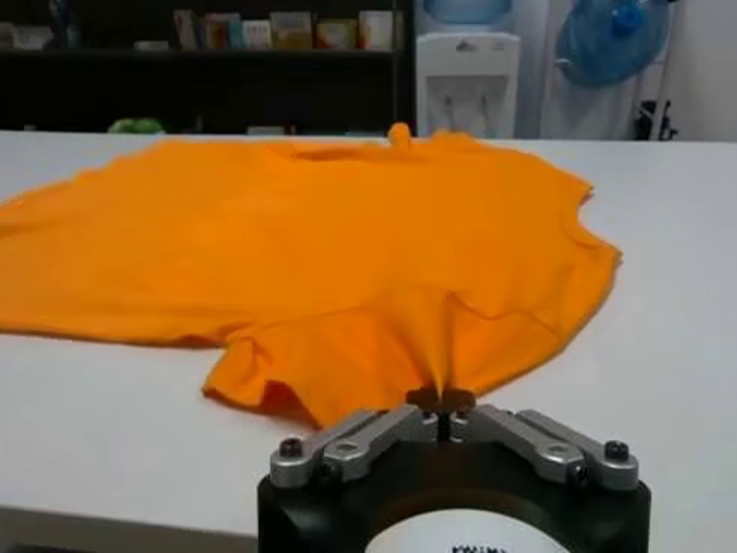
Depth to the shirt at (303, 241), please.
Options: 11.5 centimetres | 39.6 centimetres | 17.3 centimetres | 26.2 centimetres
39.6 centimetres

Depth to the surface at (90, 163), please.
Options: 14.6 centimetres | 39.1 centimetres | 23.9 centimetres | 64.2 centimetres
64.2 centimetres

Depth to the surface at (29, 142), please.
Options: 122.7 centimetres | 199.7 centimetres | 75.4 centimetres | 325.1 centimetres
75.4 centimetres

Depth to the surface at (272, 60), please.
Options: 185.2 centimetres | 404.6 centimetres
185.2 centimetres

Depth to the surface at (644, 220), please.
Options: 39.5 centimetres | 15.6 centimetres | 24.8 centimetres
39.5 centimetres

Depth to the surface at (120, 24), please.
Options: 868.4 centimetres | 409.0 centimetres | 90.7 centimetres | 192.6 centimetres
192.6 centimetres

